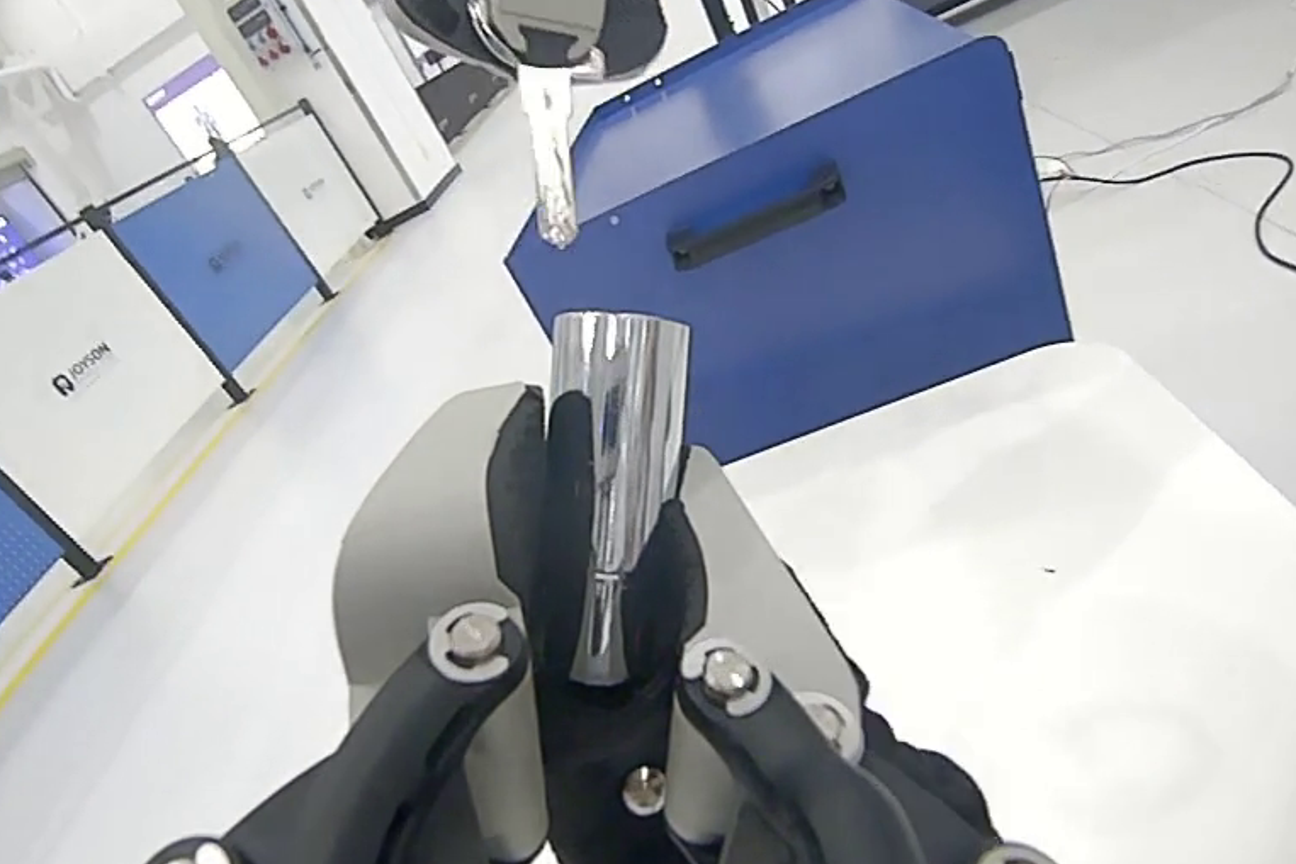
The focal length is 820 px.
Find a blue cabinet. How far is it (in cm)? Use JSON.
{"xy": [809, 238], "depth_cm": 64.4}
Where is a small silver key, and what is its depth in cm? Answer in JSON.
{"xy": [551, 160], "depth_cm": 16.6}
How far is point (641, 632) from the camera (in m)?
0.105
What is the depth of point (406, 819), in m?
0.071
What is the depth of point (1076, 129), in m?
2.303
